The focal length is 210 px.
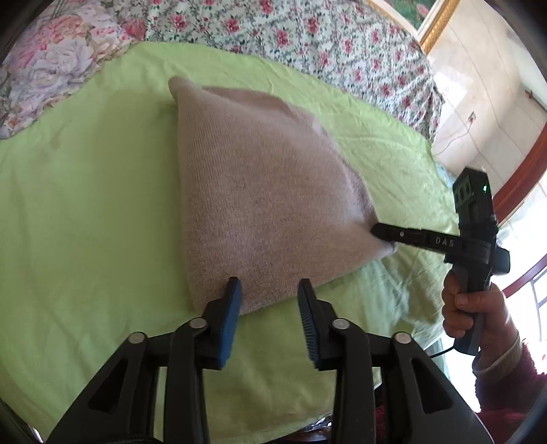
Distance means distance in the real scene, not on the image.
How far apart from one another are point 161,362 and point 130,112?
0.31m

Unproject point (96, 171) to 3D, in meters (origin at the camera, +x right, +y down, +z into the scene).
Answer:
(-0.179, -0.059, 0.154)

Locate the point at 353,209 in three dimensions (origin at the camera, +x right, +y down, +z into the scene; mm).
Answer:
(100, -24, 239)

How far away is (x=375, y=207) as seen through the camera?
13.39 inches

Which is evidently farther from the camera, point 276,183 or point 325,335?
point 276,183

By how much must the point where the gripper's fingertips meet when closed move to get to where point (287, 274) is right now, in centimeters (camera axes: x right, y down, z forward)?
(1.3, 0.0, 2.6)

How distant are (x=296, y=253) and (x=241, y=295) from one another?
0.07m

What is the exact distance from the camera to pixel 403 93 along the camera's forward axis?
23.55 inches

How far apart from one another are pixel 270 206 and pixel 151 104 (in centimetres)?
26.2

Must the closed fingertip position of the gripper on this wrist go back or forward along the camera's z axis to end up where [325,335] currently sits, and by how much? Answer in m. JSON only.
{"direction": "back", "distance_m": 0.058}

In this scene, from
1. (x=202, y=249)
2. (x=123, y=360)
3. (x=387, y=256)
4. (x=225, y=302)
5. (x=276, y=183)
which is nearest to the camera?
(x=123, y=360)

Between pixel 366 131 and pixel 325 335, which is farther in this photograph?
pixel 366 131

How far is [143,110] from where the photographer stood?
0.753 ft

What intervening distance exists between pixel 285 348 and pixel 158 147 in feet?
0.79

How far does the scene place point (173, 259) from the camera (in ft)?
0.48

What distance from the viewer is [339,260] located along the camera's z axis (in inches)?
7.44

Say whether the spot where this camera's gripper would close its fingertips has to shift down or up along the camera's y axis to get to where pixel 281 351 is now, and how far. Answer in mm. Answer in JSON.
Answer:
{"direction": "down", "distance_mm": 53}

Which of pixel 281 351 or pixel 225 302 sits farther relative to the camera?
pixel 281 351

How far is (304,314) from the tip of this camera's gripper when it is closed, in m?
0.04

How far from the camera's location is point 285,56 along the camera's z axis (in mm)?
451

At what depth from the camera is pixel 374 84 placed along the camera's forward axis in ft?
1.85

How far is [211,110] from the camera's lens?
174mm

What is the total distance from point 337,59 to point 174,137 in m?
0.59

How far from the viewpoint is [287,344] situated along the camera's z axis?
0.447 feet

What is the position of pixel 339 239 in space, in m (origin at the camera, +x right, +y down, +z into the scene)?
(0.068, 0.011, 0.199)

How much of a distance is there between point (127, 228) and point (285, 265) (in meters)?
0.13

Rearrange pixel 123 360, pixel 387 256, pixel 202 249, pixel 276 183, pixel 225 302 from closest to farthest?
pixel 123 360 → pixel 225 302 → pixel 202 249 → pixel 276 183 → pixel 387 256
